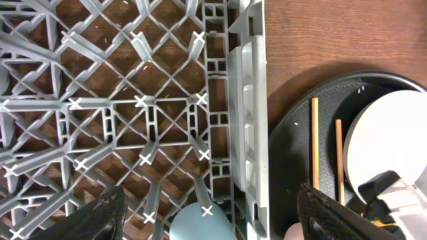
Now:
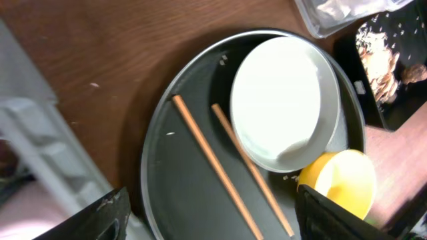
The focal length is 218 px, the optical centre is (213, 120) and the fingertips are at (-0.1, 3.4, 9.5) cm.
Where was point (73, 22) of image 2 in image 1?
[275, 13]
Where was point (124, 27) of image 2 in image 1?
[304, 31]
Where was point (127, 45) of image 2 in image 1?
[299, 45]
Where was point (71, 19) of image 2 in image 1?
[274, 10]
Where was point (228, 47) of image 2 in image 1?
[369, 81]
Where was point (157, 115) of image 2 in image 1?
[295, 106]
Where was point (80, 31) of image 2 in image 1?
[275, 20]
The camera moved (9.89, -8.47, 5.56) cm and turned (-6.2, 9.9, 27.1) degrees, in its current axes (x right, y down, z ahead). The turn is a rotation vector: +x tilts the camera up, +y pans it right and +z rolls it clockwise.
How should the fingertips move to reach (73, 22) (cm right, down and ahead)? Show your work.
In image 1: (275, 13)
Lens distortion: small
With the camera's turn undone = (275, 13) rotated by (6.2, -9.9, -27.1) degrees = (177, -24)
Shift in x = 177 - 73 = 104 px
Pixels from centre = 177 - 213 = -36 px
Depth = (focal length * move right - pixels from centre * move ahead) / shift = (218 * 9.89 - (-36) * 5.56) / 104 = (2156.02 - (-200.16)) / 104 = 2356.18 / 104 = 22.7 cm
Right of the camera ≈ -14.8 cm
Down from the camera ≈ -10.4 cm
From the fingertips = (right, down, depth) - fingertips = (-14.8, -10.4, 22.7) - (-0.1, 3.4, 9.5) = (-14.7, -13.8, 13.2) cm
Between the fingers? no
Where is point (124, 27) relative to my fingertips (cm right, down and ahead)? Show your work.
In image 1: (304, 31)
Lens distortion: small
With the camera's turn undone = (304, 31) rotated by (6.2, -9.9, -27.1) degrees = (212, -17)
Shift in x = 212 - 124 = 88 px
Pixels from centre = 212 - 213 = -1 px
Depth = (focal length * move right - pixels from centre * move ahead) / shift = (218 * 9.89 - (-1) * 5.56) / 88 = (2156.02 - (-5.56)) / 88 = 2161.58 / 88 = 24.6 cm
Right of the camera ≈ -10.3 cm
Down from the camera ≈ -10.7 cm
From the fingertips = (right, down, depth) - fingertips = (-10.3, -10.7, 24.6) - (-0.1, 3.4, 9.5) = (-10.2, -14.1, 15.1) cm
Between the fingers? no
